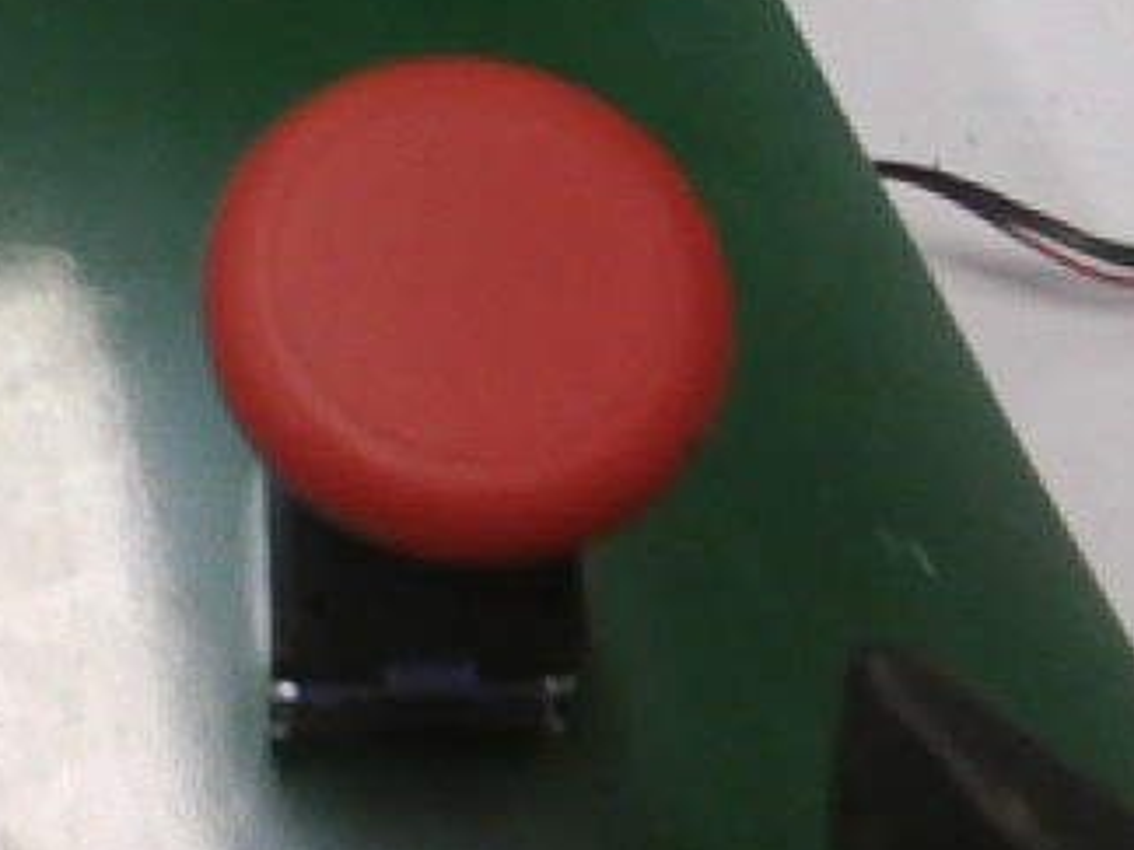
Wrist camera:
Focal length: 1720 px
Width across the red button, please.
Options: 19 mm | 10 mm | 37 mm
37 mm

How far away does the red button sit from the point where this was shot?
Options: 36 mm | 121 mm | 66 mm
121 mm

